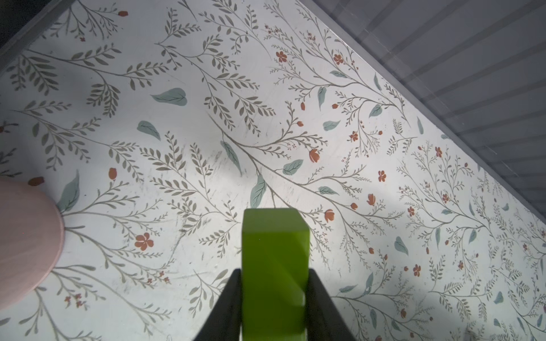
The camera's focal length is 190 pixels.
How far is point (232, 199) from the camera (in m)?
0.201
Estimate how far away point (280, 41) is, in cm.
24.9
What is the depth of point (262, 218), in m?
0.093
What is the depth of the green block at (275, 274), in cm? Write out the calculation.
Physical size ~ 2.8 cm
Opposite edges: (241, 274), (308, 275)
Size in pixels = sqrt((308 - 241)**2 + (275 - 274)**2) = 67 px
Depth = focal length * physical size / size in pixels = 190 * 2.8 / 67 = 7.9 cm
